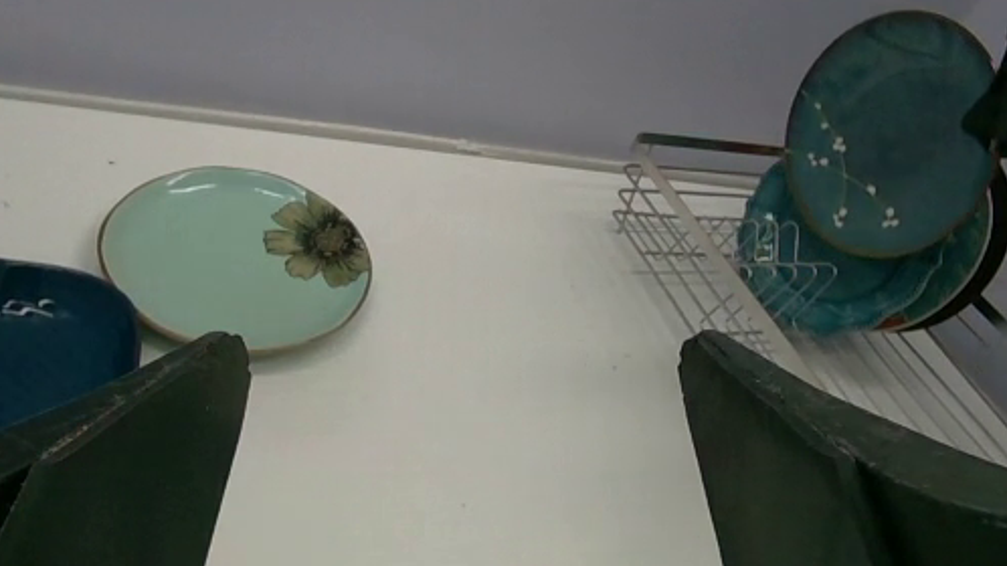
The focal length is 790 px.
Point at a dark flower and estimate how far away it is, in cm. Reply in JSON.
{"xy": [320, 239], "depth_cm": 64.0}
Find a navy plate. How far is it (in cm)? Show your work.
Pixel: (886, 168)
Edge pixels: (890, 13), (890, 255)
Span in the image = 255 - 13 = 242 px
Physical span ≈ 21.1 cm
Distance from the camera = focal length * physical span / span in the image = 790 * 21.1 / 242 = 68.9 cm
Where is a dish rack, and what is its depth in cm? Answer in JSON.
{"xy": [977, 425], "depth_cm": 78.9}
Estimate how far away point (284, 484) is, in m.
0.483
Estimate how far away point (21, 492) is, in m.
0.079
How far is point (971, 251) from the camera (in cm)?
68.8
